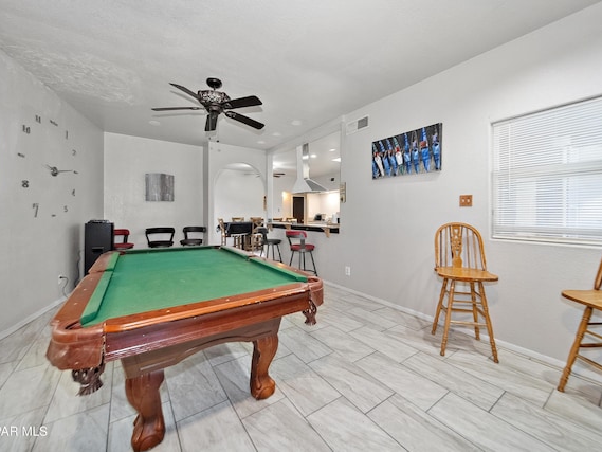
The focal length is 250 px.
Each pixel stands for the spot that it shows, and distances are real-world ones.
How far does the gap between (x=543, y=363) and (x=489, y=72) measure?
2515 millimetres

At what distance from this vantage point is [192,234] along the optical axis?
19.3 ft

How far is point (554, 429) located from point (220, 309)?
1878 mm

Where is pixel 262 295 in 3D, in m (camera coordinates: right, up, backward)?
(-0.17, -0.33, -1.18)

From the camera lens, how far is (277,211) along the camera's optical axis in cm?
949

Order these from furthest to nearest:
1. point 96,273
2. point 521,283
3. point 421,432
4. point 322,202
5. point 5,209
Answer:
1. point 322,202
2. point 5,209
3. point 521,283
4. point 96,273
5. point 421,432

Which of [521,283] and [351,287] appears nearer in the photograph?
[521,283]

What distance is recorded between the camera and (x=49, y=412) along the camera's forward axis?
152 centimetres

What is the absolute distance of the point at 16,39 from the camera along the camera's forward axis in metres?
2.32

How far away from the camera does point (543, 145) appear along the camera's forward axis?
1.95 m

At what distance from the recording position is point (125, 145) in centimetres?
505

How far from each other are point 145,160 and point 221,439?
5381 mm

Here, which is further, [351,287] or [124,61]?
[351,287]

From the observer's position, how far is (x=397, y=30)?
1997 millimetres

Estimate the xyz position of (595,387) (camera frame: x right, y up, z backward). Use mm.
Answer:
(1993, -1093, -1586)

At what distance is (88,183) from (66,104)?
1195 millimetres

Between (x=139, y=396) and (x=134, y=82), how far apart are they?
10.7 ft

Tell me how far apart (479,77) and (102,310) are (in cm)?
329

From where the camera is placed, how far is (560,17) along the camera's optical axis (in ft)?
5.86

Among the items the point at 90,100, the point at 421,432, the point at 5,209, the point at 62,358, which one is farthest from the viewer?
the point at 90,100

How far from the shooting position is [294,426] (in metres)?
1.36

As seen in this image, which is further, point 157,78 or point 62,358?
point 157,78

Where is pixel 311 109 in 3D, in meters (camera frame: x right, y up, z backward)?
(0.17, 1.69, -3.61)
